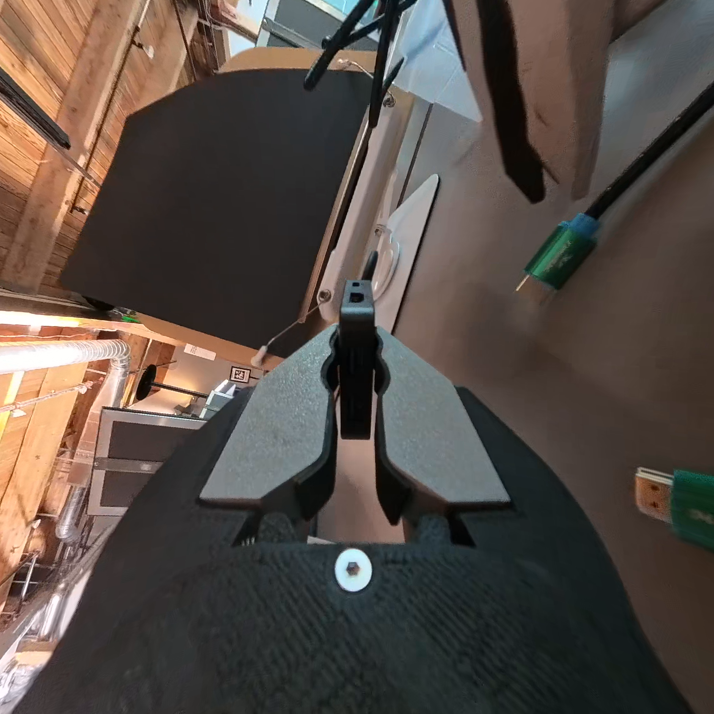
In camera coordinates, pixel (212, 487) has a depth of 0.07 m.
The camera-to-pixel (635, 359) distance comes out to 0.12 m.
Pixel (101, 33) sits 3.19 m from the camera.
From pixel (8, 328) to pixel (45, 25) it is 2.76 m.
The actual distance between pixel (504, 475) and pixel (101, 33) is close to 5.36 m.
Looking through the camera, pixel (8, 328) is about 2.99 m away.
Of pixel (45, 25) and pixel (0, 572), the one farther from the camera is pixel (0, 572).
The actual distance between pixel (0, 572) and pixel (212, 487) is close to 6.87 m.
